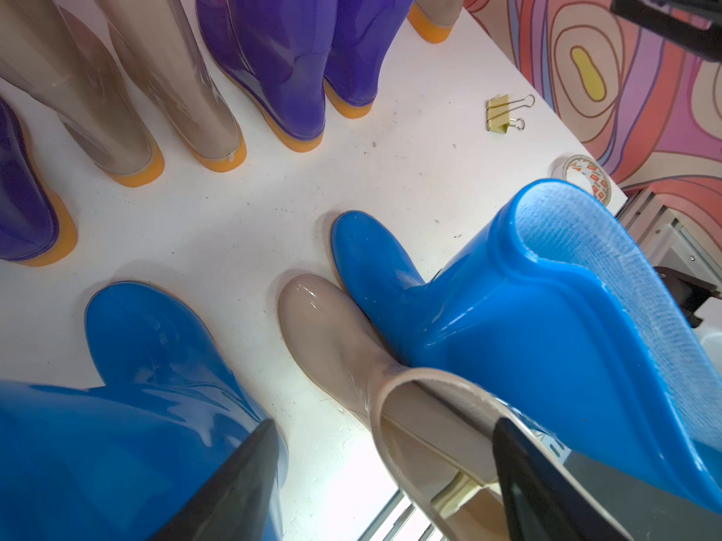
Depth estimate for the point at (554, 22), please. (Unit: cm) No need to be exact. 47
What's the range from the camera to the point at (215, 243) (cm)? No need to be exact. 37
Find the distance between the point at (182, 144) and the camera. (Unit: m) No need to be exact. 0.39
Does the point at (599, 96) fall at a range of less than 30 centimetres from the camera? No
